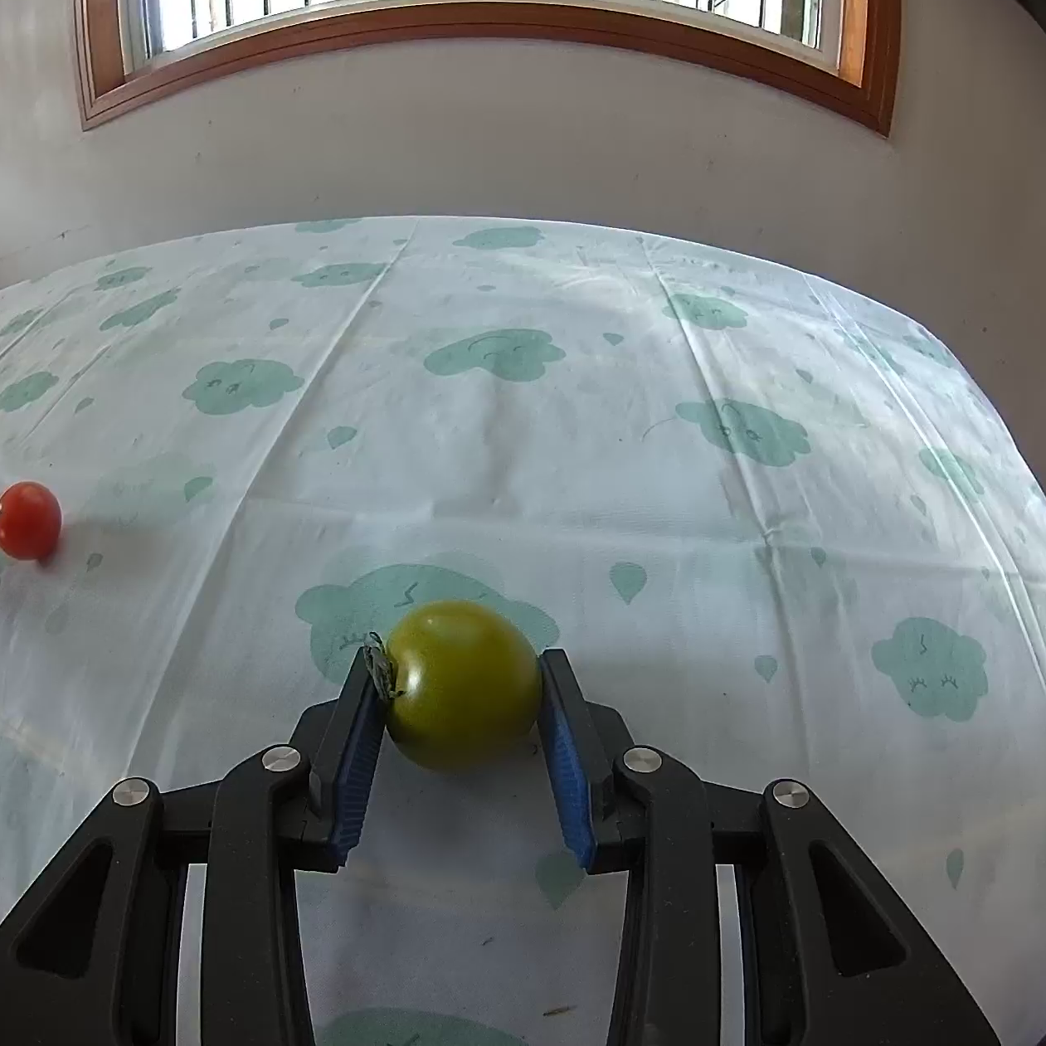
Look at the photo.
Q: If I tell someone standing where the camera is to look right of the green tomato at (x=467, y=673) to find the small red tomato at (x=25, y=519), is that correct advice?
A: no
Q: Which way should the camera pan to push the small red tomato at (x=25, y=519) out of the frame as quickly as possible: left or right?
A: right
